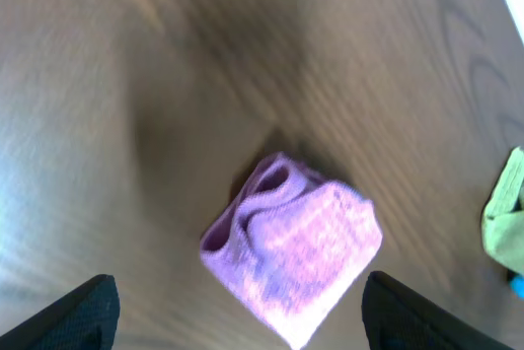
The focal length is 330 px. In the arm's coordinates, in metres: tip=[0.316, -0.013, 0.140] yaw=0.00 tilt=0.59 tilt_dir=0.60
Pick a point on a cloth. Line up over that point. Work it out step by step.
Cloth: at (291, 241)
Going straight down, the gripper lands at: (125, 193)
Gap right in the picture ~ 0.113 m
Gap up in the picture ~ -0.040 m
Picture right, in the arm's axes = (cos(yaw), sin(yaw)) = (cos(0.00), sin(0.00)) = (1.000, 0.000)
Picture up, in the arm's axes = (-sin(yaw), cos(yaw)) = (0.000, 1.000)
Move = gap right * picture right + gap up * picture up = 0.113 * (1.000, 0.000) + (-0.040) * (0.000, 1.000) = (0.113, -0.040) m
New position = tip + move = (0.316, -0.013) + (0.113, -0.040) = (0.429, -0.053) m
Distance to move = sqrt(0.113**2 + (-0.040)**2) = 0.120 m
Already lined up (within 0.02 m)? 0.120 >= 0.02, so no
